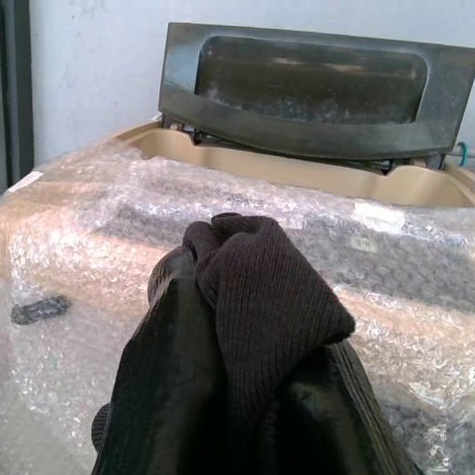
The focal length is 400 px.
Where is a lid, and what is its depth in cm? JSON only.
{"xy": [280, 91], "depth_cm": 57.9}
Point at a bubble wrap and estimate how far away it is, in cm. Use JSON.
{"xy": [77, 237], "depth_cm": 31.0}
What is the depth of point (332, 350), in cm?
6.0
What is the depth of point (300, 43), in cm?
54.5
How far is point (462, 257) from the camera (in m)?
0.288
